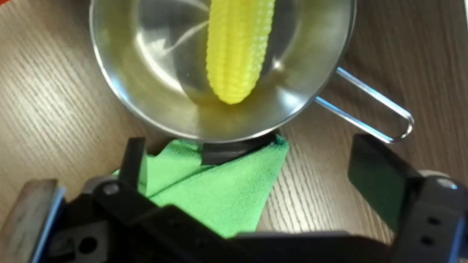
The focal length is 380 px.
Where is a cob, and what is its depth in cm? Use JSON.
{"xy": [243, 15], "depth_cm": 18.6}
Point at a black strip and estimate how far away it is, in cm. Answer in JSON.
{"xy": [232, 152], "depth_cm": 23.9}
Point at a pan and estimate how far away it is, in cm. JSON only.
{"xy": [122, 41], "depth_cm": 20.3}
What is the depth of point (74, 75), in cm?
21.9
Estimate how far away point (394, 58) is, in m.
0.24
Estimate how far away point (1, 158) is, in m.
0.23
